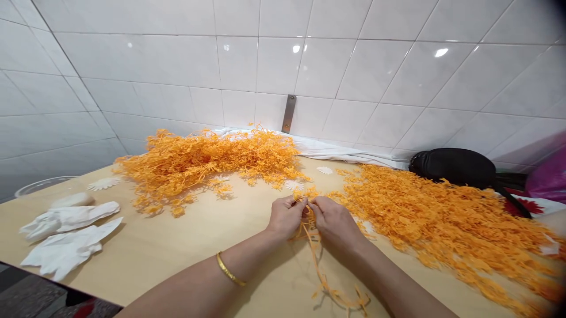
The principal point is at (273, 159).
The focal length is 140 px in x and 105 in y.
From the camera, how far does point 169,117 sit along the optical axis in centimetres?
69.6

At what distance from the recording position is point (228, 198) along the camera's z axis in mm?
342

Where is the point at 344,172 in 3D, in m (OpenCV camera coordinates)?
(0.261, 0.064, 0.511)

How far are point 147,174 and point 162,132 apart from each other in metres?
0.313

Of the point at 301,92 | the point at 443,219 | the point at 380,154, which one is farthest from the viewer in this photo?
the point at 380,154

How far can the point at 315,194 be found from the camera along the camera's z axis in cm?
35.9

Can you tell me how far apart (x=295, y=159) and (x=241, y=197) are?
27.7 cm

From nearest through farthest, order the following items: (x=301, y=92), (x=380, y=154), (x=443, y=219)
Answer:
1. (x=443, y=219)
2. (x=301, y=92)
3. (x=380, y=154)

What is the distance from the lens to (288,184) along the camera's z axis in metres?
0.409

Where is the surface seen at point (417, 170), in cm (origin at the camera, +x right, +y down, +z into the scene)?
(52.9, 5.3, 50.6)

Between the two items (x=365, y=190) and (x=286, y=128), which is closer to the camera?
(x=365, y=190)

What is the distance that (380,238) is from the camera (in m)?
0.284

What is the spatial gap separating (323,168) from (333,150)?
0.136m

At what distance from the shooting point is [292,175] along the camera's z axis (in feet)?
1.389

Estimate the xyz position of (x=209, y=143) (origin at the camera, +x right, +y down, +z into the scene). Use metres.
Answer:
(-0.193, -0.063, 0.414)

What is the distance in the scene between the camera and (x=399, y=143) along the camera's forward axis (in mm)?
558

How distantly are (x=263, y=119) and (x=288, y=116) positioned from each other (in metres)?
0.110

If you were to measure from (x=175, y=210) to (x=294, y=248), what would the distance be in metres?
0.254

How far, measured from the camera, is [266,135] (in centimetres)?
47.1

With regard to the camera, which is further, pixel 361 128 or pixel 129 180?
pixel 361 128

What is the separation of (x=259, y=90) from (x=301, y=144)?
325 millimetres

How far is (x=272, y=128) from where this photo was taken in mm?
614

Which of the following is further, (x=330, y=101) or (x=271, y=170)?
(x=330, y=101)
